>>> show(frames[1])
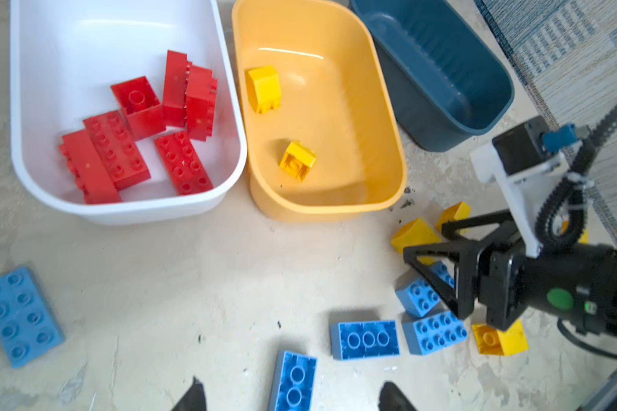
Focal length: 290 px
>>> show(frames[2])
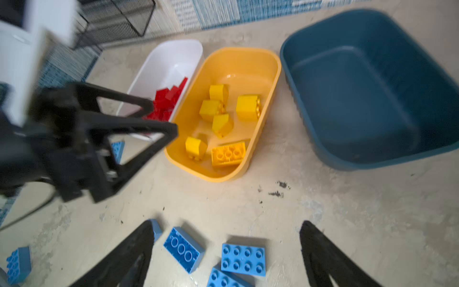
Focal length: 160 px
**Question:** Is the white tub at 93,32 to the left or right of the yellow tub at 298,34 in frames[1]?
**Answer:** left

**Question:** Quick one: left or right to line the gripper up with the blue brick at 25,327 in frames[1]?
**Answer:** left

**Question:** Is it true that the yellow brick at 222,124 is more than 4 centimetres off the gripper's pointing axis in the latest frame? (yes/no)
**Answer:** no

